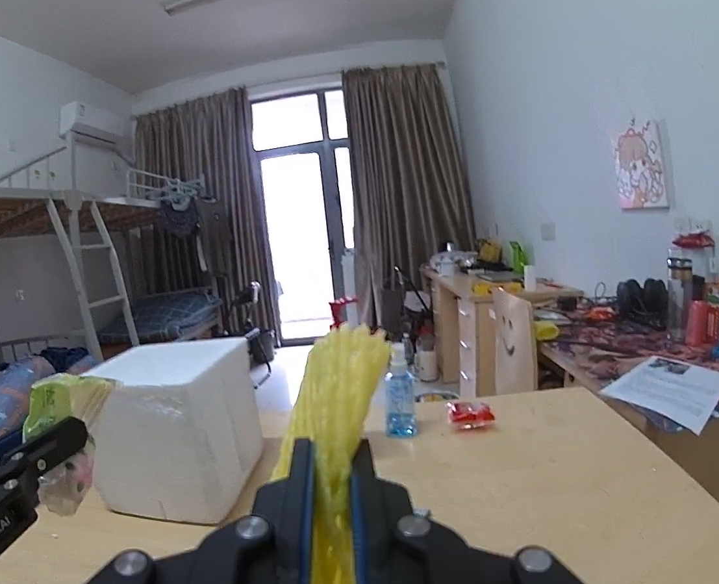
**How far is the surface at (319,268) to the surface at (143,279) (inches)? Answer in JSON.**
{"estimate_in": 74.6}

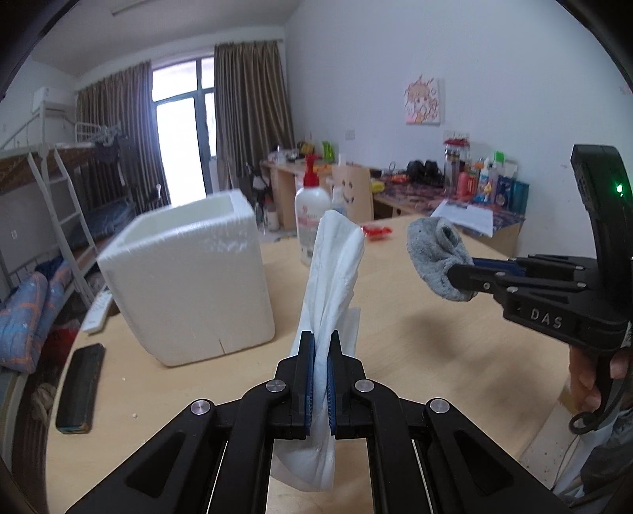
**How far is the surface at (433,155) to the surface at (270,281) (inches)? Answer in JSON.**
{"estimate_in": 51.4}

